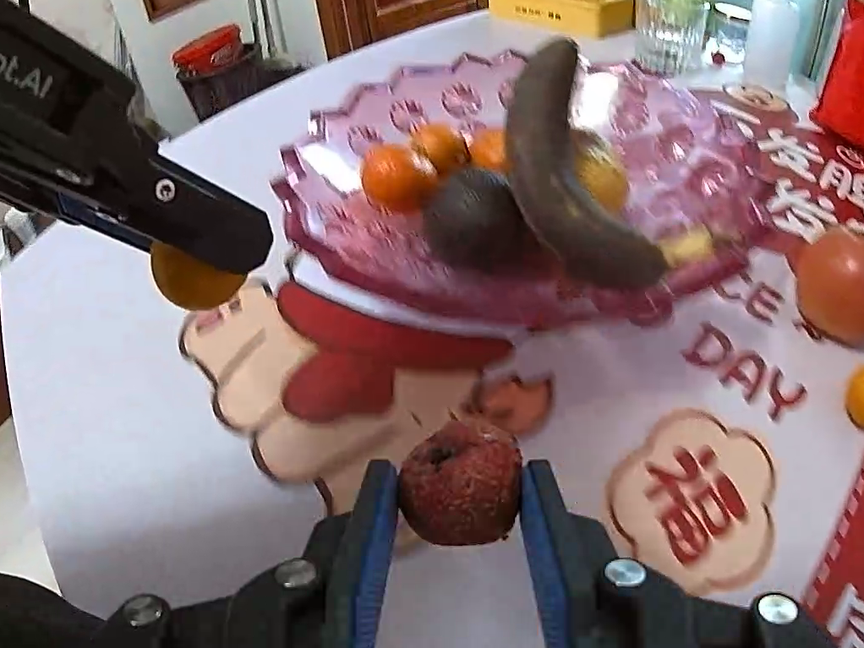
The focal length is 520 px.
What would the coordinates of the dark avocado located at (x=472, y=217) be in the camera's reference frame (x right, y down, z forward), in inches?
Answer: (0.3, -2.4, 9.9)
